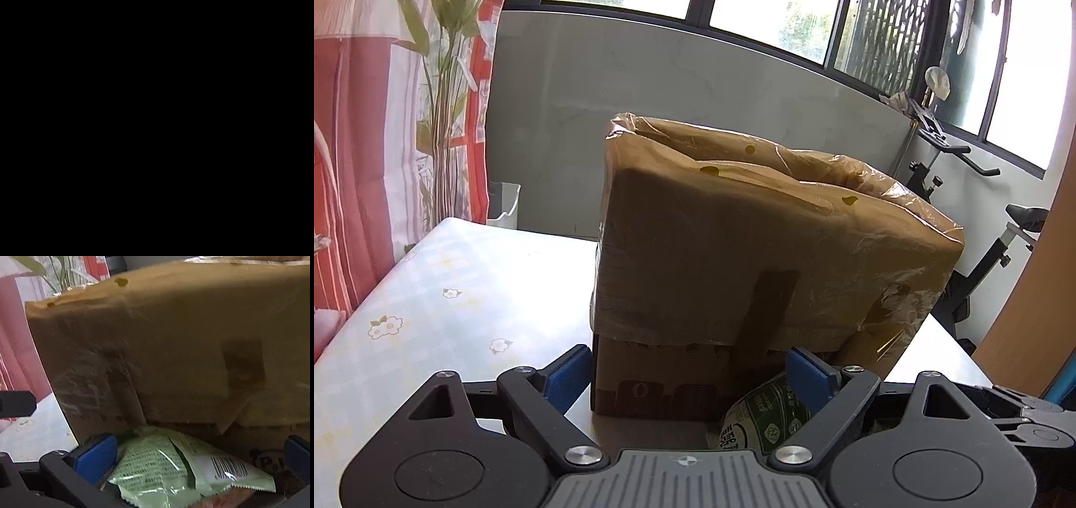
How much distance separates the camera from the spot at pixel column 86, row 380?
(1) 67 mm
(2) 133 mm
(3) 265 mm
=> (3)
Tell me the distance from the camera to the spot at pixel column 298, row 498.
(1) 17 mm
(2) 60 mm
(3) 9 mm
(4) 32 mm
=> (2)
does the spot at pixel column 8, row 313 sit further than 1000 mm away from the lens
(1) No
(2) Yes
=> (1)
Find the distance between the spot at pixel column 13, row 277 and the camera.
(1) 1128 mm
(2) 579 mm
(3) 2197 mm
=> (2)
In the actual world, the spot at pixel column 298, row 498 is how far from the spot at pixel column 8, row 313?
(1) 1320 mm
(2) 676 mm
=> (2)
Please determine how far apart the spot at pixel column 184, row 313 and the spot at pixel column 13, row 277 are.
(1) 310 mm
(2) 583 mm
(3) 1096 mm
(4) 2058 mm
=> (2)
